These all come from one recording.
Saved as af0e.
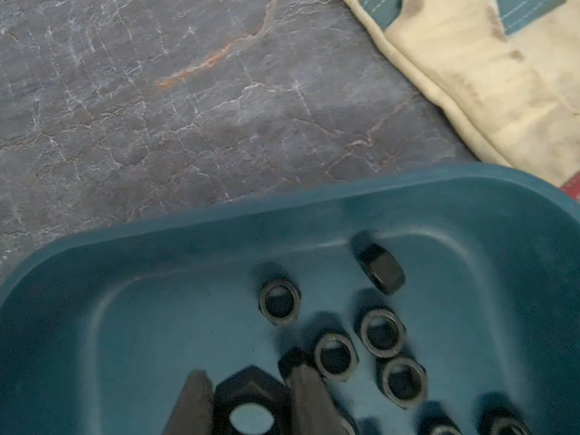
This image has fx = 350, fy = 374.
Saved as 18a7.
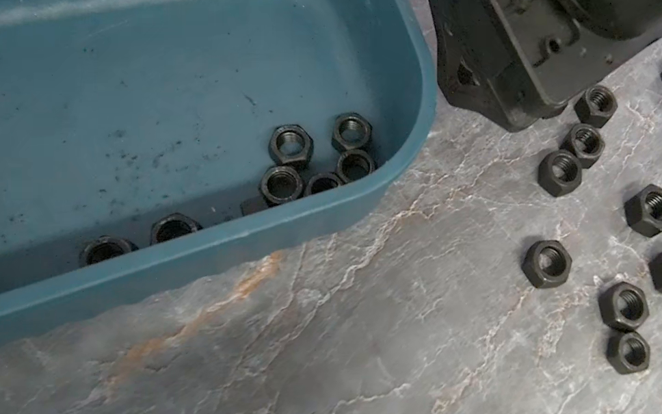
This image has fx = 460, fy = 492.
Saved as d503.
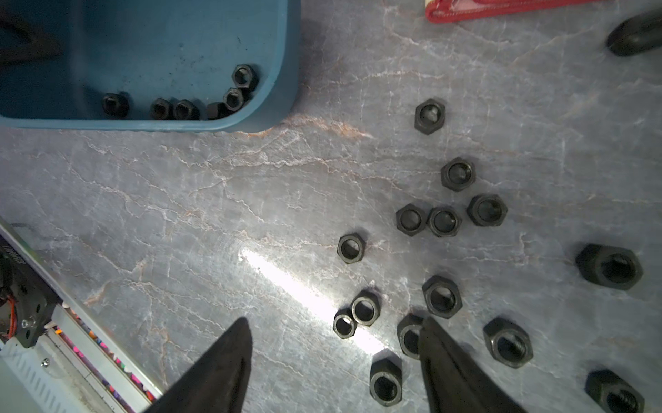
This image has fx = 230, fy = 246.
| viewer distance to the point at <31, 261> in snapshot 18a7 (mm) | 217 |
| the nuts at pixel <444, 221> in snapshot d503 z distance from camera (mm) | 172 |
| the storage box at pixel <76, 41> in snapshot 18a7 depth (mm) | 253 |
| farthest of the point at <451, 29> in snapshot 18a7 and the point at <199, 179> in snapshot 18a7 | point at <199, 179> in snapshot 18a7 |
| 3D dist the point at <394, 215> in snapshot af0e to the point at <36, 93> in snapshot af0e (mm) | 235 |
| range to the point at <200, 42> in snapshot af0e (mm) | 217 |
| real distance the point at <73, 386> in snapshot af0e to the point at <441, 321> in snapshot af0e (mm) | 195 |
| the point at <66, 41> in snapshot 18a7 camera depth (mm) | 253 |
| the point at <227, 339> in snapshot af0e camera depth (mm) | 193 |
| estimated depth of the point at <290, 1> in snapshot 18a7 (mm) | 264 |
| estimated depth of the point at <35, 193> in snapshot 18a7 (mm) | 227 |
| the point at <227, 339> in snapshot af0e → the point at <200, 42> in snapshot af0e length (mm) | 172 |
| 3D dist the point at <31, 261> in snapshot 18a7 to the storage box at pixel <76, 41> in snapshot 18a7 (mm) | 98 |
